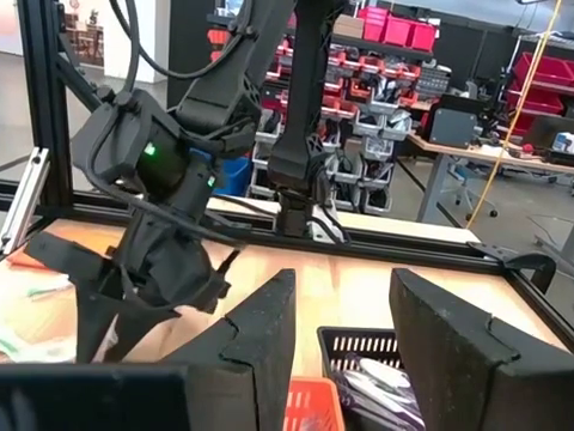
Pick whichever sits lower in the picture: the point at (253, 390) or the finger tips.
The point at (253, 390) is lower in the picture.
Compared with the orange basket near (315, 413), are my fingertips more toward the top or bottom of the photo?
The fingertips are nearer the top of the photo than the orange basket near (315, 413).
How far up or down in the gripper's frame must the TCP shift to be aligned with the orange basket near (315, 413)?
The up/down offset of the orange basket near (315, 413) from the tool axis, in the gripper frame, is 197 mm down.
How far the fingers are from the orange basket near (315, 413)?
From the fingertips, the distance to the orange basket near (315, 413) comes to 239 mm.
